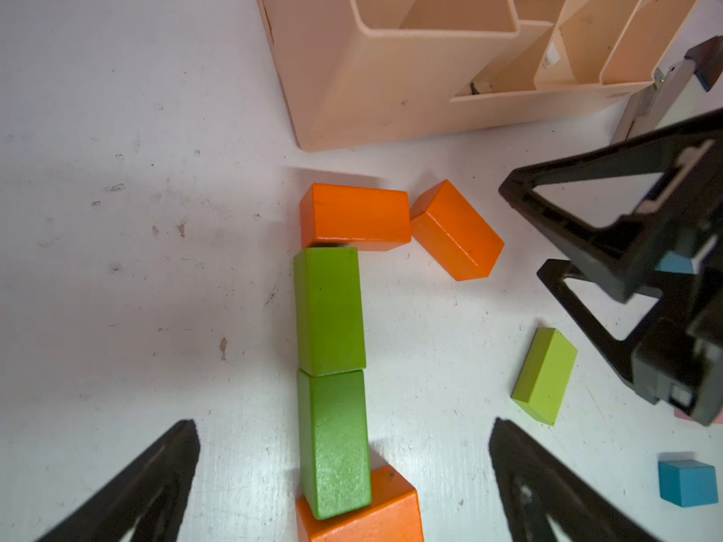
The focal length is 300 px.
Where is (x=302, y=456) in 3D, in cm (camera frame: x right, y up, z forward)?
(-3.2, -9.3, 16.2)

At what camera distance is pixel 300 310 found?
16.2 cm

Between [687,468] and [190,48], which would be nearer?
[190,48]

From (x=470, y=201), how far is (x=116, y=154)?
231 millimetres

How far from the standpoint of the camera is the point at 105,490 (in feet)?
0.21

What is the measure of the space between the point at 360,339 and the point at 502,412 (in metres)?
0.14

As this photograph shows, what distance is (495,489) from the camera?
22.0cm

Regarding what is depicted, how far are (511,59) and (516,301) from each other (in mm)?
166

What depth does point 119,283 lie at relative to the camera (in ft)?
0.46

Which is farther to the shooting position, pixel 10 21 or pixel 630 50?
pixel 630 50

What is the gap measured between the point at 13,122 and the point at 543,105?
328 millimetres

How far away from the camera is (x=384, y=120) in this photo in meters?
0.17

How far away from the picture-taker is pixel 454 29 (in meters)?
0.16

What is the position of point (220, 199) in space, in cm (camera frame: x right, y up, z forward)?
(-7.9, 3.7, 16.4)

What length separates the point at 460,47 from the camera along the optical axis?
0.13 m

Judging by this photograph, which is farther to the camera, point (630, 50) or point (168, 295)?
point (630, 50)

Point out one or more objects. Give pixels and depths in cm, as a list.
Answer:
- orange block (375, 515): 15.1 cm

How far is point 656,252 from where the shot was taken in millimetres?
106
